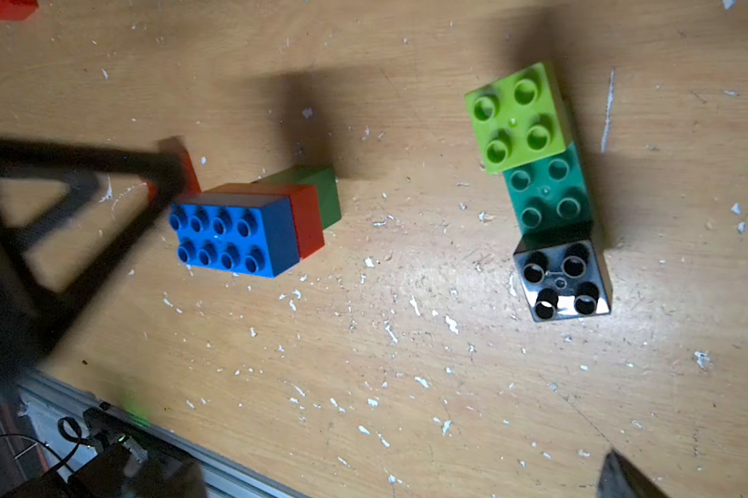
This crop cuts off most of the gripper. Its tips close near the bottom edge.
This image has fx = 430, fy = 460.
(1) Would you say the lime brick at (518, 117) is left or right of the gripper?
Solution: Right, judging by the image.
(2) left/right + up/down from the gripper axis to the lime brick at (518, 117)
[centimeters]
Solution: Shift 4.6 centimeters right and 5.2 centimeters up.
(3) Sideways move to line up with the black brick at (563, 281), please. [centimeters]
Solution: That's 6.7 centimeters right.
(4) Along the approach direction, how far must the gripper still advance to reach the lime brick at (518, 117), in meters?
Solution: I'd say 0.102 meters.
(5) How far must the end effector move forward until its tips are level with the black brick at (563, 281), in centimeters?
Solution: About 8.6 centimeters.
